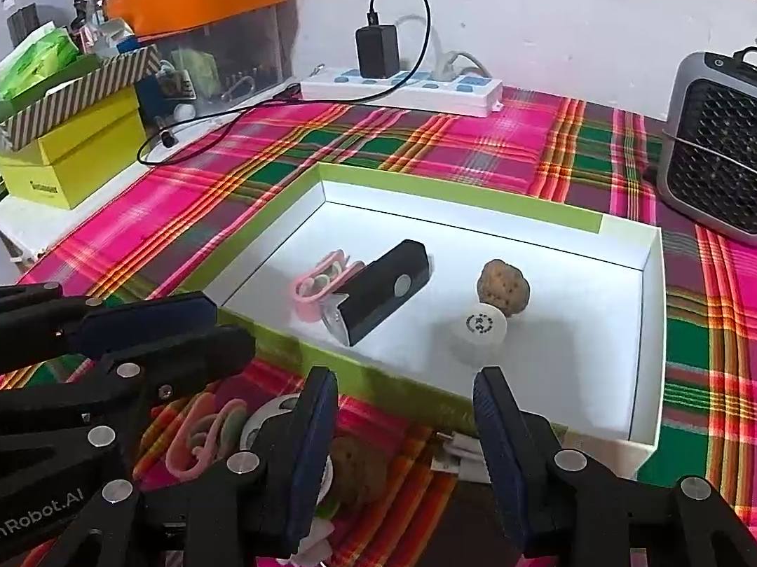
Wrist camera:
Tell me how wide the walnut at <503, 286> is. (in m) approx. 0.029 m
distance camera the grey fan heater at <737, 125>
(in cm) approx. 22.2 cm
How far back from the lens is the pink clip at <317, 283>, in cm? approx. 24.4 cm
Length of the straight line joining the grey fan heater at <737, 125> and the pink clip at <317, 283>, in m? approx. 0.307 m
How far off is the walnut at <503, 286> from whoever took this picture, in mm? approx. 216 mm
